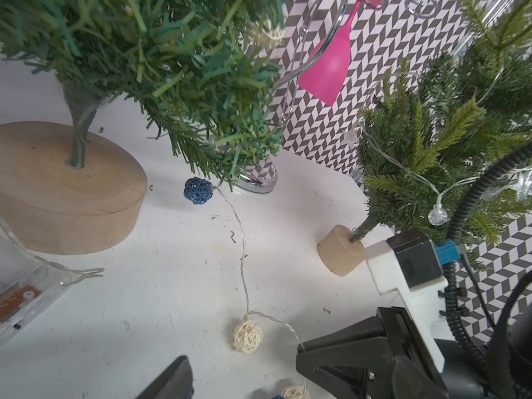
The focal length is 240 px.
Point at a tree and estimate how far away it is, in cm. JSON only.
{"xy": [486, 100], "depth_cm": 28.5}
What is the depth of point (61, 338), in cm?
17.9
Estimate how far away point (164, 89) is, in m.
0.126
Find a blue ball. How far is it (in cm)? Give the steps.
Pixel: (198, 192)
Opposite edges: (185, 186), (212, 195)
Apparent size = √((212 − 185)² + (195 − 186)²) = 28 px
Physical size ≈ 3.2 cm
Distance from the camera = focal length × physical size ÷ apparent size = 240 × 3.2 ÷ 28 = 27.4 cm
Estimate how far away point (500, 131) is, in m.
0.272
